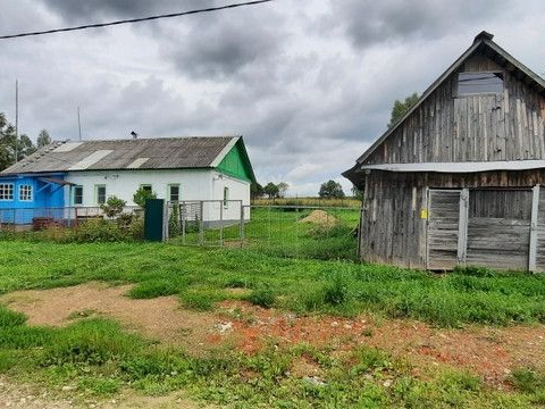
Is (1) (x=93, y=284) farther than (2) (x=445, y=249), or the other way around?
(2) (x=445, y=249)

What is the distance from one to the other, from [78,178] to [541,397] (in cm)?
2586

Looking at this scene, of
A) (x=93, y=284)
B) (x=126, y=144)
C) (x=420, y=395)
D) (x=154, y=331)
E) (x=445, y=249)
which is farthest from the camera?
(x=126, y=144)

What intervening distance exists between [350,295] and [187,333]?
9.29 feet

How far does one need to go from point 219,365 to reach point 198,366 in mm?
236

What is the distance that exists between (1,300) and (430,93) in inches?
432

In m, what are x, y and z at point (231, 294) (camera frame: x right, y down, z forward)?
(-0.74, 1.66, 7.51)

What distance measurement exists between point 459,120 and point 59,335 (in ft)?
33.8

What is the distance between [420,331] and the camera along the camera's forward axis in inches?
217

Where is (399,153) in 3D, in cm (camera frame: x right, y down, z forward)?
(361, -143, 1126)

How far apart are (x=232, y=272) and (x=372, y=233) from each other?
169 inches

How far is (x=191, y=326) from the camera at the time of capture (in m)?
5.89

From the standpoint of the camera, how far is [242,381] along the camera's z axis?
13.8 feet

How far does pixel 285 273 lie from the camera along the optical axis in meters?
9.58

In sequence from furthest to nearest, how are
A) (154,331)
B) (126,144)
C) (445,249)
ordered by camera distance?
(126,144)
(445,249)
(154,331)

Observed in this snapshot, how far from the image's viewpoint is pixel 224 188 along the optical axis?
24312 mm

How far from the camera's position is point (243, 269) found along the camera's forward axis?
1019cm

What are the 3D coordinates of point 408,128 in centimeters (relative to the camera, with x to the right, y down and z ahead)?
(386, -213, 1121)

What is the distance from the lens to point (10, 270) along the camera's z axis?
1058cm

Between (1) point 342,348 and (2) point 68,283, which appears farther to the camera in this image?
(2) point 68,283

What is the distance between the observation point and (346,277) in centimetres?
871

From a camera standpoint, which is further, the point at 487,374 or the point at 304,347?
the point at 304,347

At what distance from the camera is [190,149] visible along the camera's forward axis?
24785mm
